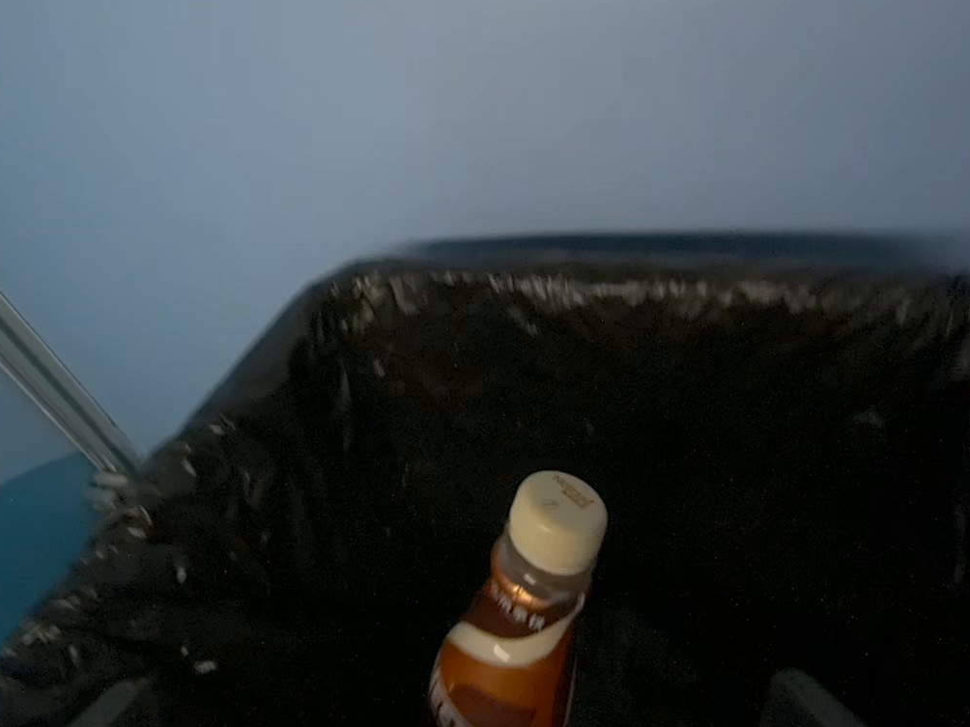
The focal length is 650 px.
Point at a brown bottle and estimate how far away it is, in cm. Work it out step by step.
Location: (503, 660)
Endpoints: (441, 647), (572, 674)
Span in the image = sqrt((572 - 441)**2 + (674 - 647)**2) = 134 px
Physical span ~ 4.7 cm
Distance = focal length * physical span / span in the image = 650 * 4.7 / 134 = 22.8 cm
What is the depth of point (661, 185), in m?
0.29
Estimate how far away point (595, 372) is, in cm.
28.0
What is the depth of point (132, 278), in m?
0.49
